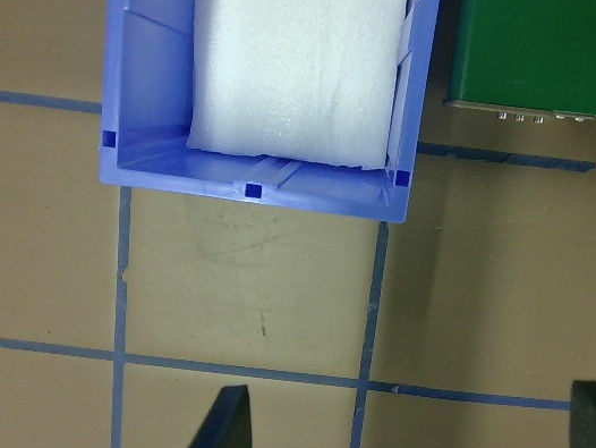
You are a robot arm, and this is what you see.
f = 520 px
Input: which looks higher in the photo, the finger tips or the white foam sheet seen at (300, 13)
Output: The white foam sheet seen at (300, 13).
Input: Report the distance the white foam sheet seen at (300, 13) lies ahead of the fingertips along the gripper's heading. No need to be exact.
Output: 0.28 m.
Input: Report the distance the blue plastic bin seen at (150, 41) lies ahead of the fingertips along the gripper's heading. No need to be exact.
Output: 0.21 m.
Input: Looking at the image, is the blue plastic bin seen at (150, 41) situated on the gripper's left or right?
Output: Left.
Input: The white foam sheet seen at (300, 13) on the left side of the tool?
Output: Yes.
